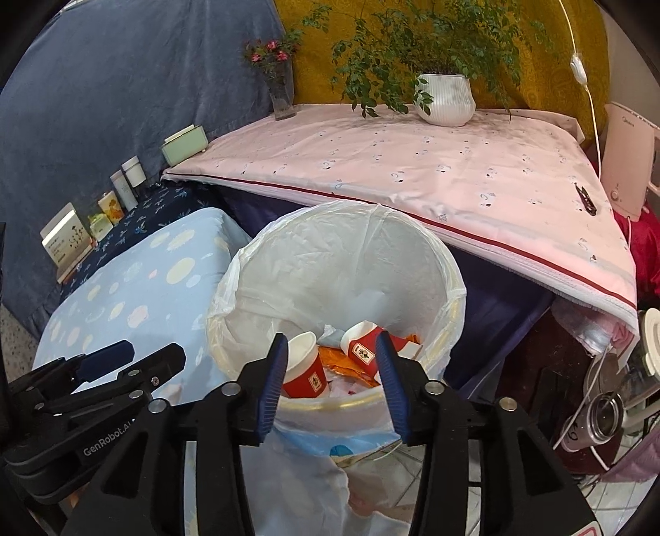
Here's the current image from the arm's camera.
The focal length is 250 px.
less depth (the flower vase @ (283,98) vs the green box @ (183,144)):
green box
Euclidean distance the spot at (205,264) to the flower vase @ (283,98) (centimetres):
95
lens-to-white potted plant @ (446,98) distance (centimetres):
43
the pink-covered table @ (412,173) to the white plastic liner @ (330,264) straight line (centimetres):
17
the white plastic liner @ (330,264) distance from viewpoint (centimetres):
37
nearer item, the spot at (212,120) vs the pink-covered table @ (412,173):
pink-covered table @ (412,173)
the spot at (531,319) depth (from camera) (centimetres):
37
